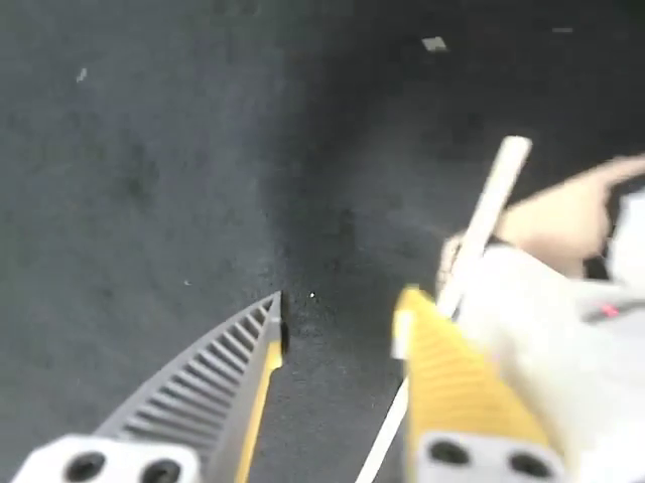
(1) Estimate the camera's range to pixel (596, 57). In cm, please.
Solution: 14.1 cm
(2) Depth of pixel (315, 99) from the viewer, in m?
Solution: 0.153 m
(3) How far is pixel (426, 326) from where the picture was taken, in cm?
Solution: 11.2 cm
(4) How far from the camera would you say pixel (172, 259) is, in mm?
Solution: 184 mm
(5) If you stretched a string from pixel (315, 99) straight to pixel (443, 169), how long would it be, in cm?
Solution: 5.0 cm
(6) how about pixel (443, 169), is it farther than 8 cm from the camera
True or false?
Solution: true
